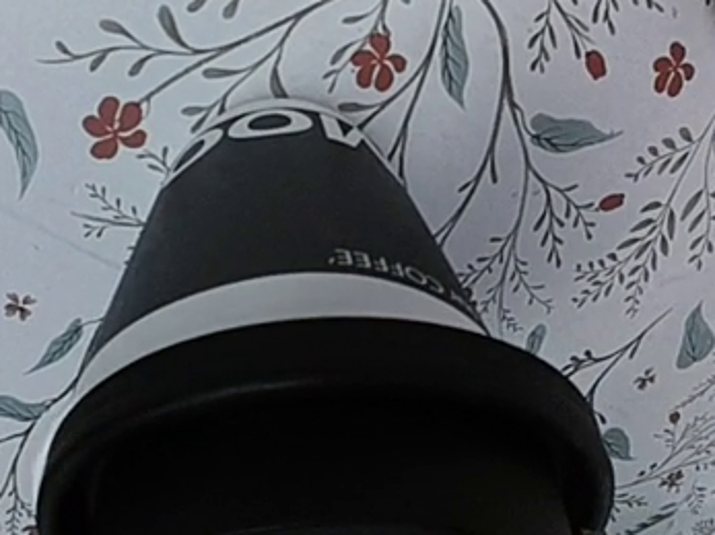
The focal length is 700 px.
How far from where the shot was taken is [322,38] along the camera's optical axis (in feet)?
0.58

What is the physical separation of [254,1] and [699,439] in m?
0.28

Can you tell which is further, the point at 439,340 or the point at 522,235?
the point at 522,235

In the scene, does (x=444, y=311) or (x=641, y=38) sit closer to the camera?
(x=444, y=311)

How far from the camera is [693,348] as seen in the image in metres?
0.27

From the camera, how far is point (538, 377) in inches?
3.33

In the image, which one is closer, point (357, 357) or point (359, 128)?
point (357, 357)

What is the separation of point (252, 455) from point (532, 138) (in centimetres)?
15.7

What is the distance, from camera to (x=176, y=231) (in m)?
0.12

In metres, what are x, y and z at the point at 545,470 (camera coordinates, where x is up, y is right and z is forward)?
(-0.026, 0.024, 0.087)

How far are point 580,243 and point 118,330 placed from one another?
17.2 cm

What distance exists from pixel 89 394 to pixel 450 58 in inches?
5.51

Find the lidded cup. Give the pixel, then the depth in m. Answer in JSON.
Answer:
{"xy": [281, 250], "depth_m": 0.103}

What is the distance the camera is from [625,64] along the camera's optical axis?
0.647ft

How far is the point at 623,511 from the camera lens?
1.081 ft

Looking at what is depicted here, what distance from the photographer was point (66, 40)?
0.17 m

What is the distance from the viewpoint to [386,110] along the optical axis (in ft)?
0.63

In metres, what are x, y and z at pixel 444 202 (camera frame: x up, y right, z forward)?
(0.020, 0.026, 0.211)
